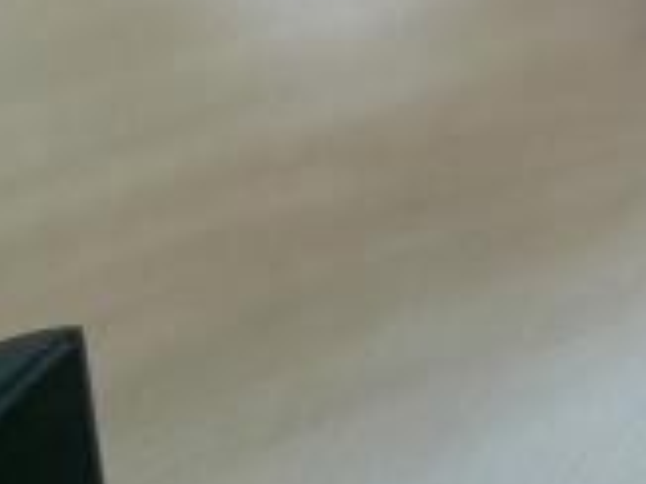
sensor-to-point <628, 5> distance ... 21 cm
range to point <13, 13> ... 24 cm
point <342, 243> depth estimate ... 19 cm
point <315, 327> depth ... 18 cm
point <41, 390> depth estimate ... 8 cm
